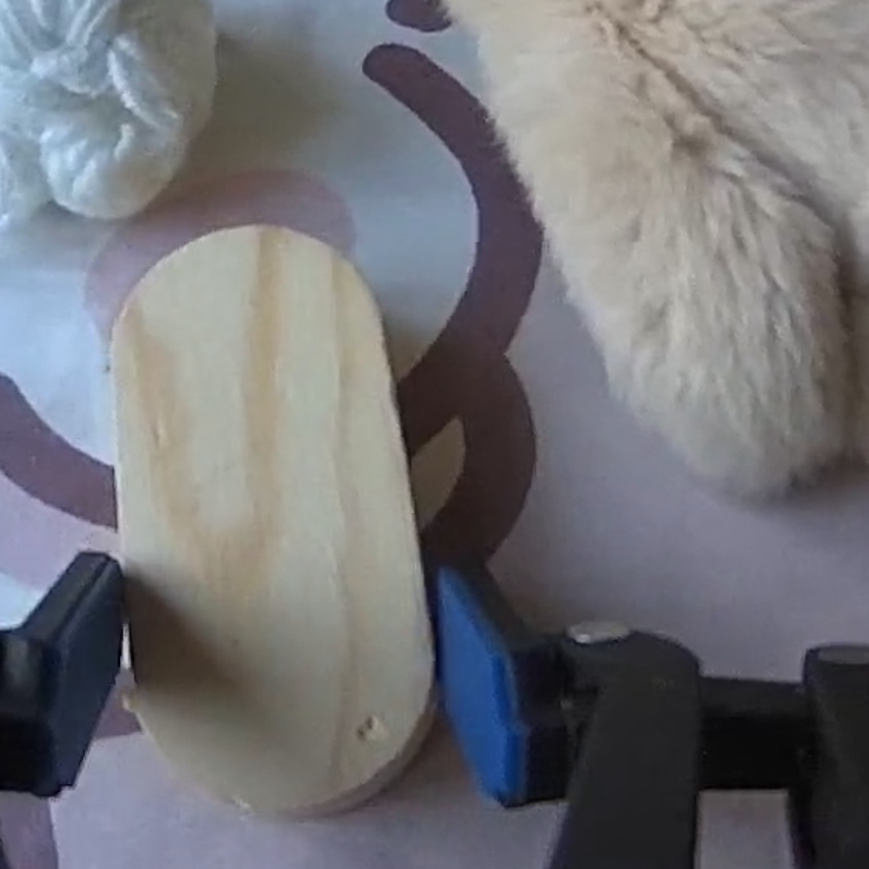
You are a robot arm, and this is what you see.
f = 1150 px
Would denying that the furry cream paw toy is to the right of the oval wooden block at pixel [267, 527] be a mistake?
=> yes
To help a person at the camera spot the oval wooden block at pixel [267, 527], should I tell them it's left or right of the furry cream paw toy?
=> left
